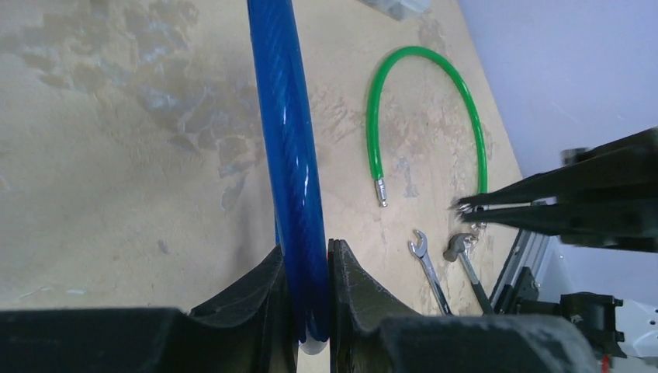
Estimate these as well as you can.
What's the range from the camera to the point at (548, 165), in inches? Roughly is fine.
~28 in.
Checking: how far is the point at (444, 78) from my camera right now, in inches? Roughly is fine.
~21 in.
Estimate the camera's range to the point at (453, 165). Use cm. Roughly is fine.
~52 cm.
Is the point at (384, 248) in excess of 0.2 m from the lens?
Yes.
